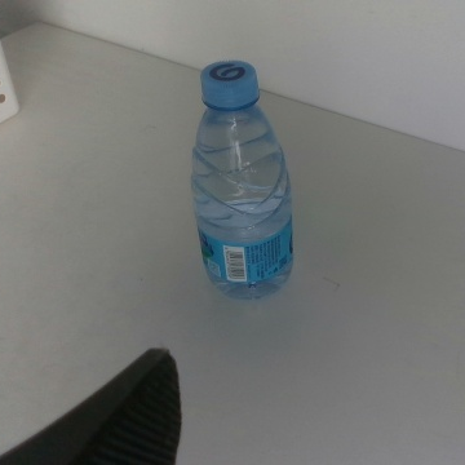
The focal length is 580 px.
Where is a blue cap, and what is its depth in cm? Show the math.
Position in the image: (229, 76)
Opposite edges: (201, 88), (257, 82)
Size in pixels = sqrt((257 - 201)^2 + (88 - 82)^2) = 56 px
True size: about 3.1 cm
Depth = focal length * true size / size in pixels = 580 * 3.1 / 56 = 32.1 cm
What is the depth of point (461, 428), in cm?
35.6
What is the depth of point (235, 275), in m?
0.40
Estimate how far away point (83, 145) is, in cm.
56.8
